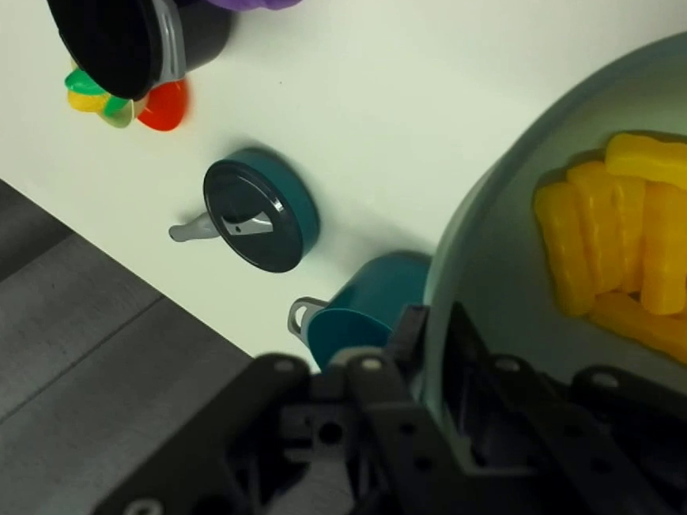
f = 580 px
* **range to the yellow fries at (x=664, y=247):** 7.8 in
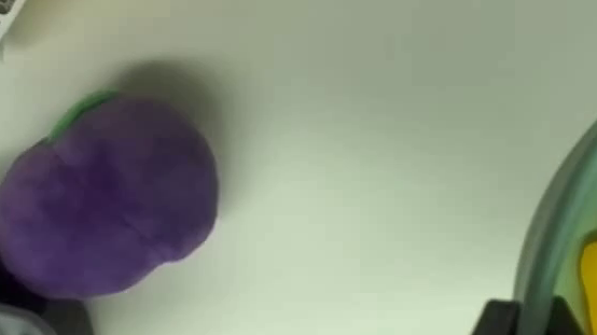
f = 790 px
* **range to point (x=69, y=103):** 13.2 in
